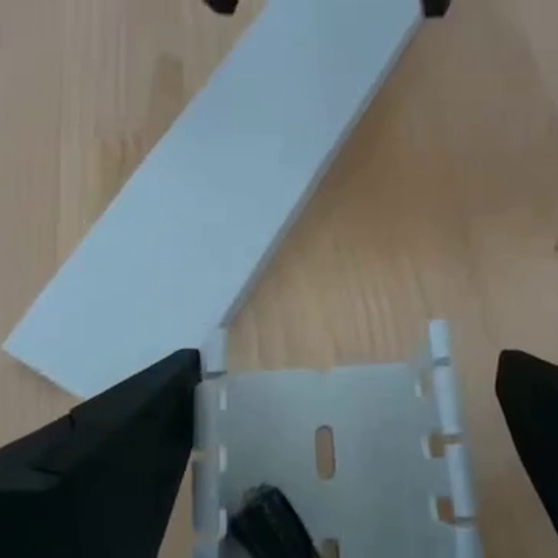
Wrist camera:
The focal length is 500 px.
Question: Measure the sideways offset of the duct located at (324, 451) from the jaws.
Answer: Left by 7 millimeters.

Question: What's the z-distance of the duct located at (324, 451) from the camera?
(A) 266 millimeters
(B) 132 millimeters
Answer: B

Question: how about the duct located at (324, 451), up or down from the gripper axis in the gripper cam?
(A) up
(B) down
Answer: B

